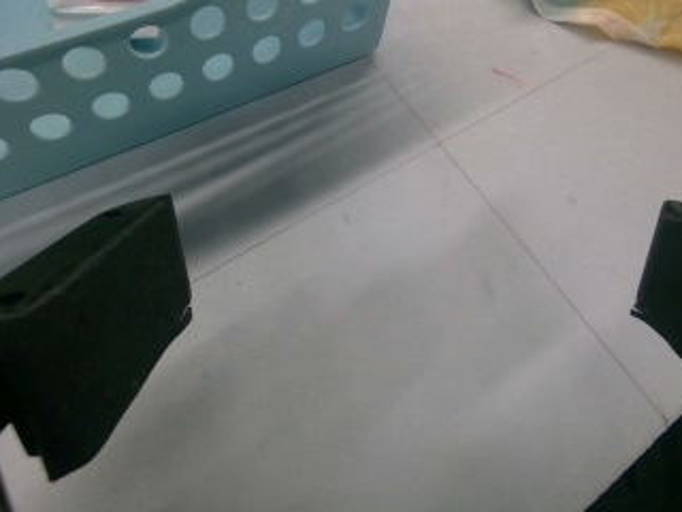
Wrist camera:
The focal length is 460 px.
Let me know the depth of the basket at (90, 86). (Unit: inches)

4.6 inches

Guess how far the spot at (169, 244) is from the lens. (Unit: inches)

3.2 inches

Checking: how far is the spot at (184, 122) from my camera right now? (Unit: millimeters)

148 millimeters

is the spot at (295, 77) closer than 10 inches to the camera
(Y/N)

Y

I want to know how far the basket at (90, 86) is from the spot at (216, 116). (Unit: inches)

1.6 inches

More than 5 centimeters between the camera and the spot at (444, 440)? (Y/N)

Y

